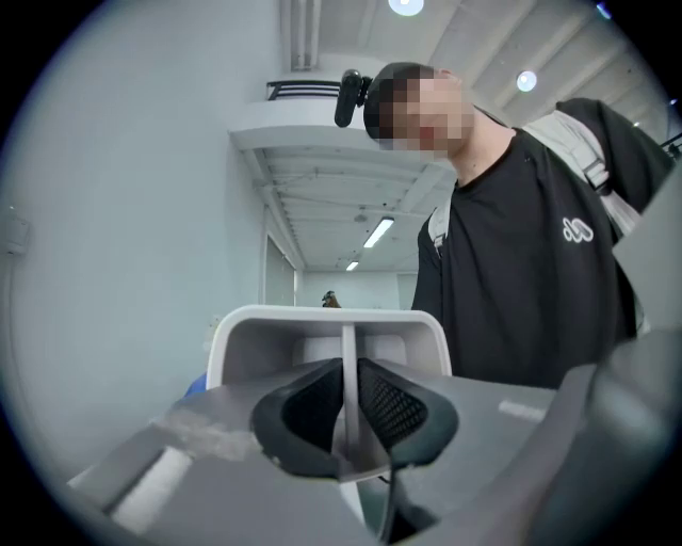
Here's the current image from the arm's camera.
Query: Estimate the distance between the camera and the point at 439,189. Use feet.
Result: ~6.1 feet
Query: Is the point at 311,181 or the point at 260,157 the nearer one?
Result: the point at 260,157
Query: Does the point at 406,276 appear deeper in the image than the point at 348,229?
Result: yes
